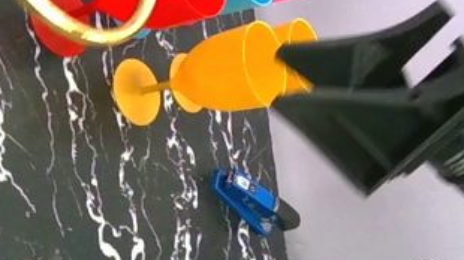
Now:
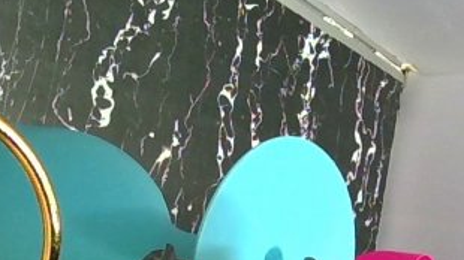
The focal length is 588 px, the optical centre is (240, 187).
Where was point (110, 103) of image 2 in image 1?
out of view
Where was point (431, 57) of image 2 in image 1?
out of view
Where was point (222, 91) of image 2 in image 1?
out of view
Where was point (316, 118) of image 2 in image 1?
out of view
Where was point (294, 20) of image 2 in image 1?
out of view
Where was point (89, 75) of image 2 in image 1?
out of view
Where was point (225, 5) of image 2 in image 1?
out of view
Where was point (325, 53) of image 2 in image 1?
out of view
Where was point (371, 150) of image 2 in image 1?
out of view
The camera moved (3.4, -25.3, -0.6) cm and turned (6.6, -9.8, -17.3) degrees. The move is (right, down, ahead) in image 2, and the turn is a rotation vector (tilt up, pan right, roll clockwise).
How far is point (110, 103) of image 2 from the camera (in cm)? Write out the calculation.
In image 1: out of view, so can't triangulate
Depth ≈ 52.4 cm
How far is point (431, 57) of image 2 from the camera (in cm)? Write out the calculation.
In image 1: out of view, so can't triangulate
Depth ≈ 89.5 cm
